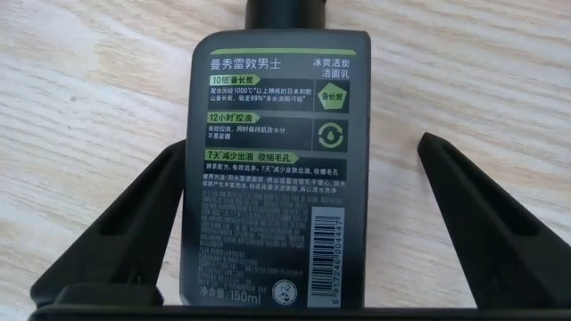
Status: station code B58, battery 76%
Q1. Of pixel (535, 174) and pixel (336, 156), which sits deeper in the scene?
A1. Pixel (535, 174).

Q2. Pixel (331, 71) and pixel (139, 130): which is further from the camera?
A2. Pixel (139, 130).

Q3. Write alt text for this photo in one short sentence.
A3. A dark bottle with Chinese text and a barcode sits between black gripper fingers over a pale wooden surface.

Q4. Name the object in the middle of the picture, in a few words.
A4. a dark grey bottle

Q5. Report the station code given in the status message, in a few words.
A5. B58

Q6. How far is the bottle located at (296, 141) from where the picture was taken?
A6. About 9.6 centimetres.

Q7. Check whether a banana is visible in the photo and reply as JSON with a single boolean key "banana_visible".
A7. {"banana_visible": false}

